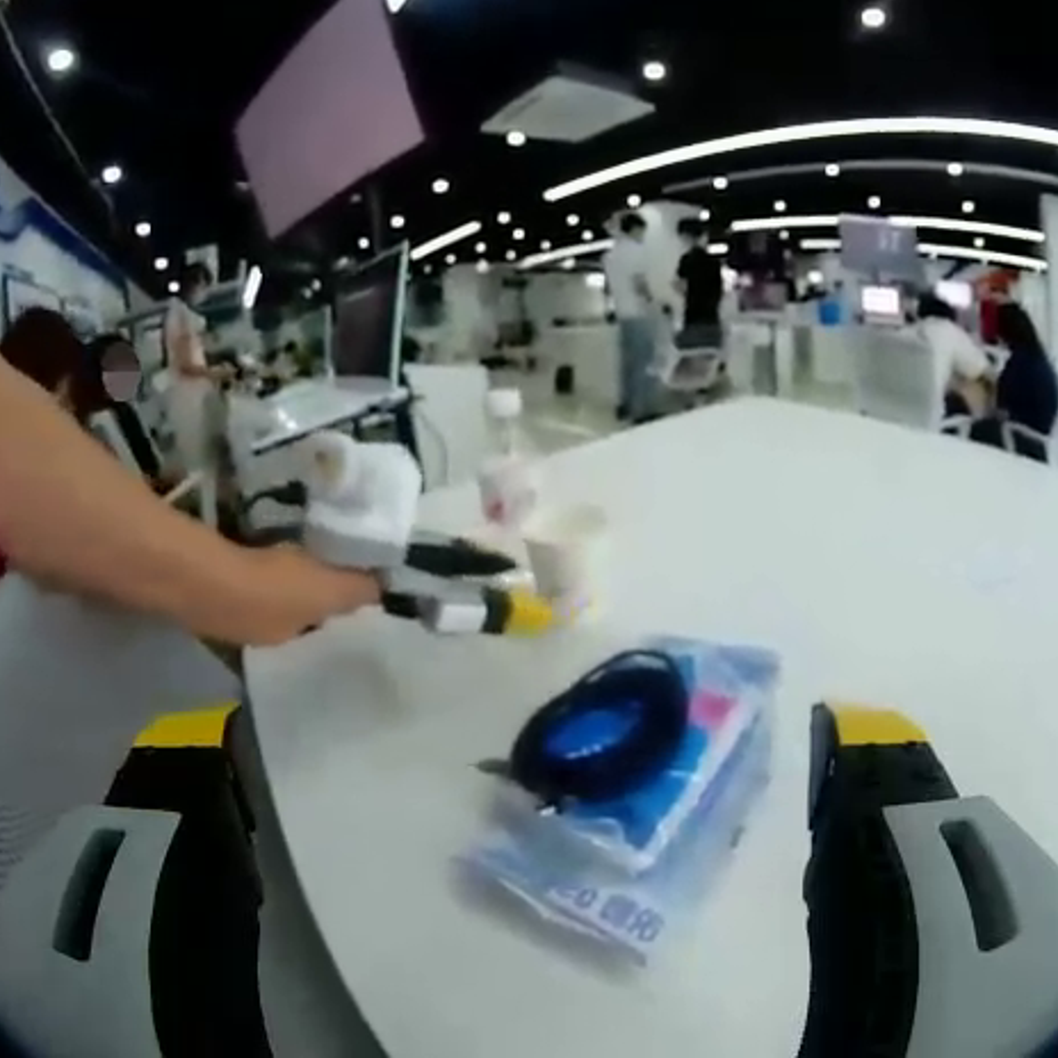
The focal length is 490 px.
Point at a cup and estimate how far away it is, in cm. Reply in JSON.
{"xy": [564, 539], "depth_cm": 36.2}
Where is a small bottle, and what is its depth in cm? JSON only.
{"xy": [507, 475], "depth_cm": 41.3}
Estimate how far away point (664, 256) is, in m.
3.17
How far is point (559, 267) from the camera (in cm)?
485.8
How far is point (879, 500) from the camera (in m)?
0.51
